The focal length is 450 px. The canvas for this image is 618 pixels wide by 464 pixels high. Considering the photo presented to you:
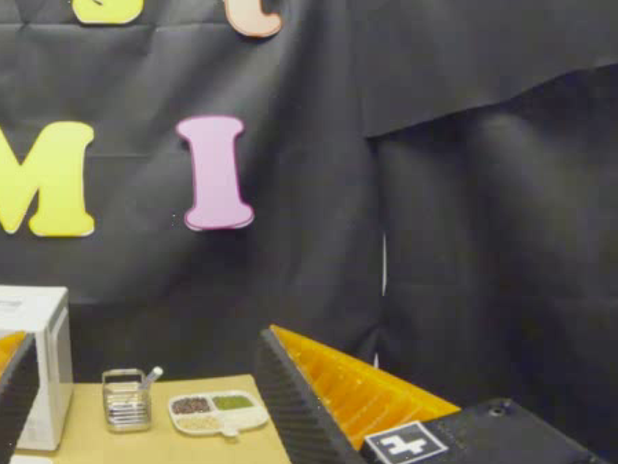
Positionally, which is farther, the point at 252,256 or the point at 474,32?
the point at 252,256

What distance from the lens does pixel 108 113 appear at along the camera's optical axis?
920 mm

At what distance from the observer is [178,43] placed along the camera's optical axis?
98.4cm

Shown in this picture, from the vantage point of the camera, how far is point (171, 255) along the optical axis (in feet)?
3.201

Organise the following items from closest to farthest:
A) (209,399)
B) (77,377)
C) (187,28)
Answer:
(209,399) → (77,377) → (187,28)

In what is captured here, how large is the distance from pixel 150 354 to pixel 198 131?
2.035 ft

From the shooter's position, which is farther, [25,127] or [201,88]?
[201,88]

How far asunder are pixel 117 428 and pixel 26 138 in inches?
29.70

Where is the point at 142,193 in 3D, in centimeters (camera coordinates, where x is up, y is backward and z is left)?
(9.8, -94.8, 38.0)

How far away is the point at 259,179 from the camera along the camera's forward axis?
1068 millimetres

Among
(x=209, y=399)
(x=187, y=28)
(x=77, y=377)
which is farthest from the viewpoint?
(x=187, y=28)

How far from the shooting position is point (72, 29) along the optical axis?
866 mm

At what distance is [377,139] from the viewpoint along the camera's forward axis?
3.846 ft

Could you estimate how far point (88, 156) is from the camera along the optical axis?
0.900 m

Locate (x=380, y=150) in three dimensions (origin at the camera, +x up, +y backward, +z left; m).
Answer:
(0.234, -1.166, -0.202)

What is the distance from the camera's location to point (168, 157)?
3.194 feet

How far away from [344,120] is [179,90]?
1.493 feet

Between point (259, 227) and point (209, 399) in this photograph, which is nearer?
point (209, 399)

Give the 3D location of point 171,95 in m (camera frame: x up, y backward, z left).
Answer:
(0.376, -0.980, 0.324)

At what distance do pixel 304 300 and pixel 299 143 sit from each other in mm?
451

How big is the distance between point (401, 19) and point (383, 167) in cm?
44.0

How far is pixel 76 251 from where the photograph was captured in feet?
2.902

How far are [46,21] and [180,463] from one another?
114.5 centimetres
